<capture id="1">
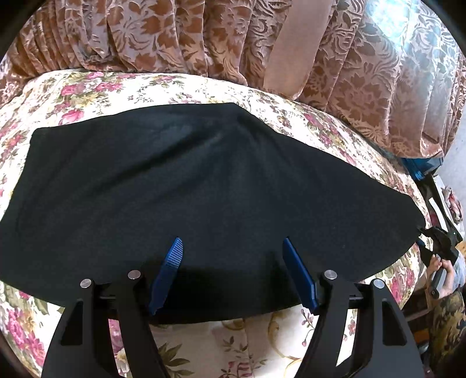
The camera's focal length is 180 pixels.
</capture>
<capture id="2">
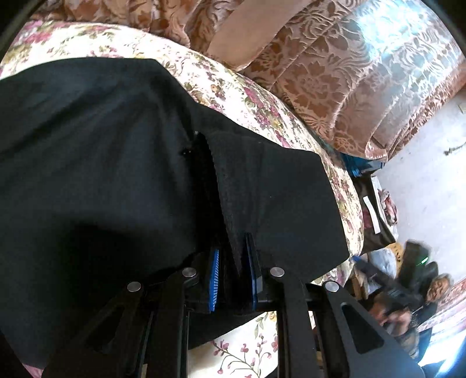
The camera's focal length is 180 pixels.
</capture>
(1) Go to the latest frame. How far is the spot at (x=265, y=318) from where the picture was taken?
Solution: 14.1 cm.
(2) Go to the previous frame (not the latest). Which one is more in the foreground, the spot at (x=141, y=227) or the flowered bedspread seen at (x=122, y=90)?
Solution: The spot at (x=141, y=227).
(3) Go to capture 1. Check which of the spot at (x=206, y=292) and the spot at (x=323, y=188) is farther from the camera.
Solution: The spot at (x=323, y=188).
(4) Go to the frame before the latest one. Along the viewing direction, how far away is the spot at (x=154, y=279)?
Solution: 7.2 cm.
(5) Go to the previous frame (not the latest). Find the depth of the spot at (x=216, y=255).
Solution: 12.8 cm.
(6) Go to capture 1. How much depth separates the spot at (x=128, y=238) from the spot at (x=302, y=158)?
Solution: 9.9 cm.
